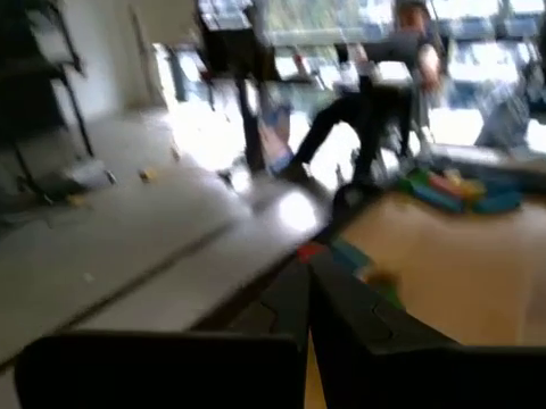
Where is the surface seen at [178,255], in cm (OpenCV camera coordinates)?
(-55.9, 29.8, 214.4)

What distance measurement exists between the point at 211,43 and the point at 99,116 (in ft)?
8.439

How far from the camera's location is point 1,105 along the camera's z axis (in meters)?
2.869

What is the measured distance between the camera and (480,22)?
91.48 inches

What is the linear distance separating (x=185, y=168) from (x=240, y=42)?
4.508 feet

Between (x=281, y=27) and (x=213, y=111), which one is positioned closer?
(x=281, y=27)

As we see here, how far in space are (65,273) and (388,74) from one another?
7.029ft

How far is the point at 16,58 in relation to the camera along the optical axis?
3.171 metres

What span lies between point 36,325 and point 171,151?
7.705 ft

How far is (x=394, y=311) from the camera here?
6.8 centimetres

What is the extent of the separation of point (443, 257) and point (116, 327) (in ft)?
5.199

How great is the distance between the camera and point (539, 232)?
1.681ft

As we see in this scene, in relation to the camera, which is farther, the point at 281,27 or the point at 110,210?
the point at 281,27

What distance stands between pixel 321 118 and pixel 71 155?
2395mm

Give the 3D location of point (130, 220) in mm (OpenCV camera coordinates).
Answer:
(-1008, 117, 2564)

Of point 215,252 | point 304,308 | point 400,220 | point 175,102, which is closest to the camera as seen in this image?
point 304,308

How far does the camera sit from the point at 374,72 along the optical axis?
210.3 centimetres

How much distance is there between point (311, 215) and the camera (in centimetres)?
242.7

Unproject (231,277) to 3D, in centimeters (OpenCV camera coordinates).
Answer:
(-21.9, 38.5, 192.2)

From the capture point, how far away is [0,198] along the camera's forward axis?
2.762 metres

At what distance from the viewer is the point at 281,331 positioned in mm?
60

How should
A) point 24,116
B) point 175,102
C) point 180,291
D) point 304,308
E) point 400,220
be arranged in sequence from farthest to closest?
point 175,102 → point 24,116 → point 180,291 → point 400,220 → point 304,308

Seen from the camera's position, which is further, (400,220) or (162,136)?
(162,136)
